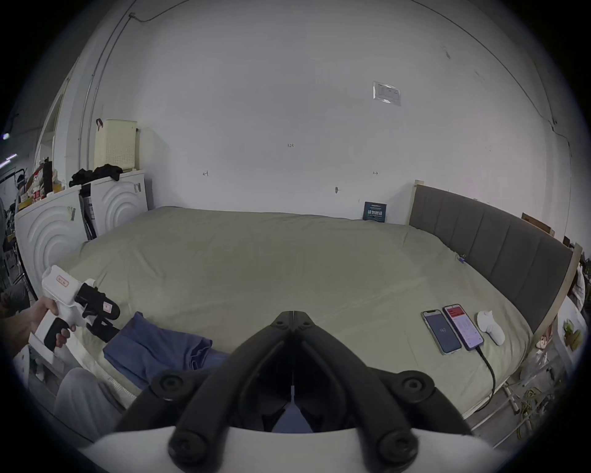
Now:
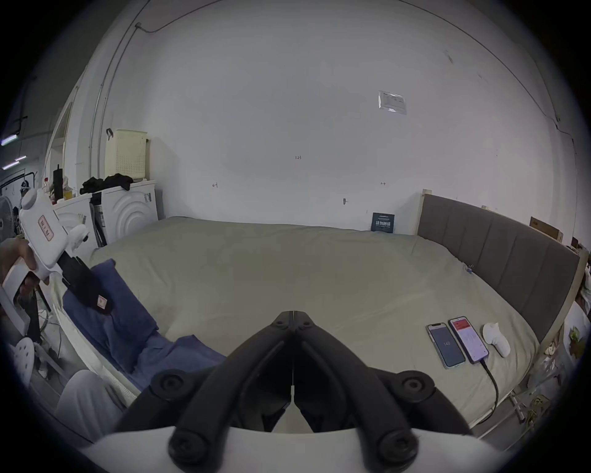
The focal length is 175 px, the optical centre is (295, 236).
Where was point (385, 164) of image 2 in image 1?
[378, 154]
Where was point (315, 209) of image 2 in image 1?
[306, 198]
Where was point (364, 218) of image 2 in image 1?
[356, 207]
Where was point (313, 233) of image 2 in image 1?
[305, 222]
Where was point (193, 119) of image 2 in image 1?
[183, 108]
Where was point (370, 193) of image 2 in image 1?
[362, 183]
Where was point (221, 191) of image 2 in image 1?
[212, 180]
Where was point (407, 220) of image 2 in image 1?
[399, 209]
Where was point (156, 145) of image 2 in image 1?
[146, 135]
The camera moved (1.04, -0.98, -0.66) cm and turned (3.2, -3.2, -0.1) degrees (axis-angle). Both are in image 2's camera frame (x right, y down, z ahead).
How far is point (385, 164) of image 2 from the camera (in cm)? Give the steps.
Match in image 1: (378, 154)
Lens distortion: too large to triangulate
Estimated depth: about 105.8 cm
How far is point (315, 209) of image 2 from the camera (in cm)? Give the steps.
Match in image 1: (306, 198)
Lens distortion: small
Corrected for the turn = (306, 198) rotated by (-3.2, 3.2, 0.1) degrees = (316, 208)
Parallax in x = 316 - 315 = 1 px, too small to triangulate
Estimated depth: about 121.4 cm
